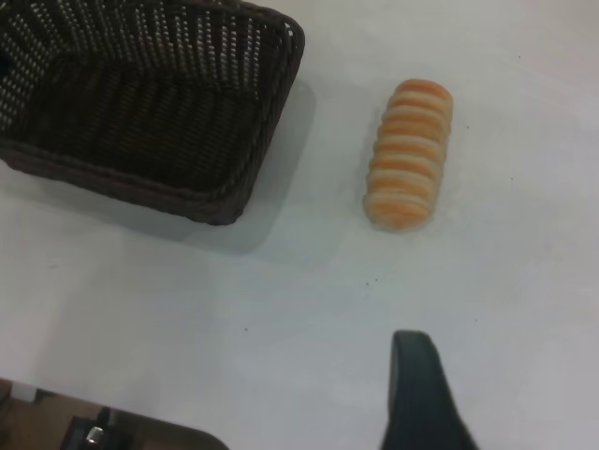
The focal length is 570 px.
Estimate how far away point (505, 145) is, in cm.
53.7
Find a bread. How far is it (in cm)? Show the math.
Position in the image: (408, 153)
Edge pixels: (394, 230), (424, 80)
Apparent size = √((424 - 394)² + (230 - 80)²) = 153 px
Physical size ≈ 14.1 cm
Distance = focal length × physical size / apparent size = 570 × 14.1 / 153 = 52.5 cm
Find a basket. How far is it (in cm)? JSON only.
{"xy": [140, 93], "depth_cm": 57.6}
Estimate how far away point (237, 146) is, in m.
0.547
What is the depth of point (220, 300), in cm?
50.1
